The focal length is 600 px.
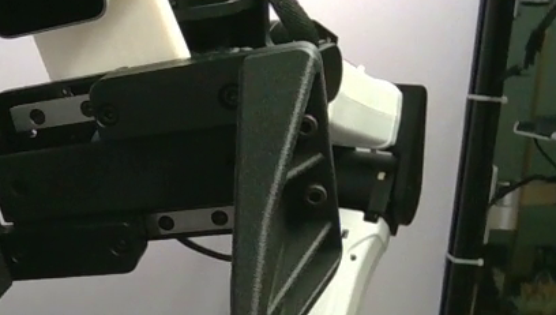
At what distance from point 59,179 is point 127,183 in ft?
0.080

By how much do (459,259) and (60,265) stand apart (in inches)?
26.84

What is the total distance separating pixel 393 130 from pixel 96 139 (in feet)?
1.196

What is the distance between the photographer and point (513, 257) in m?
2.924

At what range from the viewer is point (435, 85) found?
2.555ft

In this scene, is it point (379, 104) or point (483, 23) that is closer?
point (379, 104)

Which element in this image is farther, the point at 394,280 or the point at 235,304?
the point at 394,280

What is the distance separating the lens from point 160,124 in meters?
0.180

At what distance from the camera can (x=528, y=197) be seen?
808 millimetres

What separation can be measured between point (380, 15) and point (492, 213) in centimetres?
28.5

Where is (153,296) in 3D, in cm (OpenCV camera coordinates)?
(-17.0, 18.9, 78.0)

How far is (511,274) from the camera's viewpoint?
293.5cm

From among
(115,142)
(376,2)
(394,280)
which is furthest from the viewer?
(394,280)

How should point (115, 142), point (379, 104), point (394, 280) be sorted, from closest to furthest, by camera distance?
point (115, 142)
point (379, 104)
point (394, 280)

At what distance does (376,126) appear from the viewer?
49.7cm

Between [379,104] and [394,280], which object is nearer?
[379,104]

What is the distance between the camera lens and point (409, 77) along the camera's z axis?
774 millimetres

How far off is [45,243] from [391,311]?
27.33 inches

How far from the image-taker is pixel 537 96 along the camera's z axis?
2.669m

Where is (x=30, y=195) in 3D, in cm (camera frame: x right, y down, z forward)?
(-8.5, 1.3, 19.4)

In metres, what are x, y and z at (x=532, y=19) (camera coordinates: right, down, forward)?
(0.303, -0.165, 0.785)

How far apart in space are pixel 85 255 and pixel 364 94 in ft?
1.020

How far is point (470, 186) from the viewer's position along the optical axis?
78.3cm
